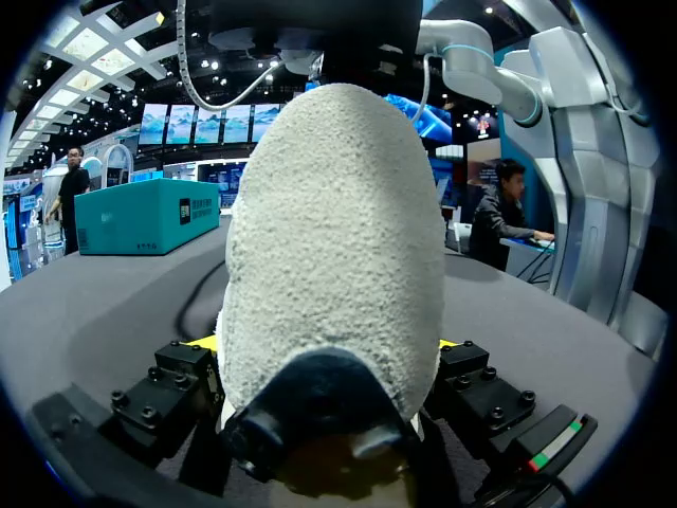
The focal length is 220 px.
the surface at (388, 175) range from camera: 0.05 m
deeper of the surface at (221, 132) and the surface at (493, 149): The surface at (221, 132)
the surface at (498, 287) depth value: 0.25 m
